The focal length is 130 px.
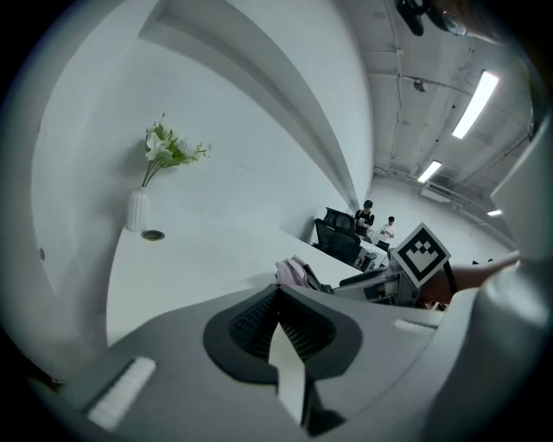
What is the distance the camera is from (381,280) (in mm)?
147

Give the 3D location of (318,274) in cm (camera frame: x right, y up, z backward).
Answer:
(14.5, -18.7, -42.3)

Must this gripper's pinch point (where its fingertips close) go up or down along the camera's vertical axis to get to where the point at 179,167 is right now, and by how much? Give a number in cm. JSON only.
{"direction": "up", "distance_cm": 22.5}

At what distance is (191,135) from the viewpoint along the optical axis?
33.3 centimetres

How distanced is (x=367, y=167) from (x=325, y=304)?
2.964m

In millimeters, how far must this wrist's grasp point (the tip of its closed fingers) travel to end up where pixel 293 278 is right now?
157

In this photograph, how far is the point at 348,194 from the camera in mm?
2137

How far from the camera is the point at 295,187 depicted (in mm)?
868

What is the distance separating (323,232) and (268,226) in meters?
0.661

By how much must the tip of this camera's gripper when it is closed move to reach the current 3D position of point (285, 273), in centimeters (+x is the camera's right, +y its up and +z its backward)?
(1.1, -5.7, -15.0)

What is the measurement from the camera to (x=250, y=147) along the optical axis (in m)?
0.513

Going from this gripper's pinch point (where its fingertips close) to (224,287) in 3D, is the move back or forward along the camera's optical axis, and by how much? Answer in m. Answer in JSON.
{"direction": "forward", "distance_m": 0.124}

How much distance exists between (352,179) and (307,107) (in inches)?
45.34

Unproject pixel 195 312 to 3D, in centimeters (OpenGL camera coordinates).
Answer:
(-4.8, -5.5, -6.1)

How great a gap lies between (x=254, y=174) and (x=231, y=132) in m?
0.211

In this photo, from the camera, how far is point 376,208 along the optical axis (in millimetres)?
3571

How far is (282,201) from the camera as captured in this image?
81.4cm

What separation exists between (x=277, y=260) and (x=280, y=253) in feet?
0.226

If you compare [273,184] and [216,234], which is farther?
[273,184]

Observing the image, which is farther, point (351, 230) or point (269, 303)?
point (351, 230)

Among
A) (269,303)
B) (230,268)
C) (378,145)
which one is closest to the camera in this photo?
(269,303)

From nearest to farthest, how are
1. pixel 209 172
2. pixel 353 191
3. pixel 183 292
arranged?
1. pixel 183 292
2. pixel 209 172
3. pixel 353 191

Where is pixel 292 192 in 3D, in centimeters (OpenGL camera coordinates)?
(10.8, 18.4, -86.1)

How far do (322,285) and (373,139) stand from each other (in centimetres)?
322.1

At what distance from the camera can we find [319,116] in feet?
1.953

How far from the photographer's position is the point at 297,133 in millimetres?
692
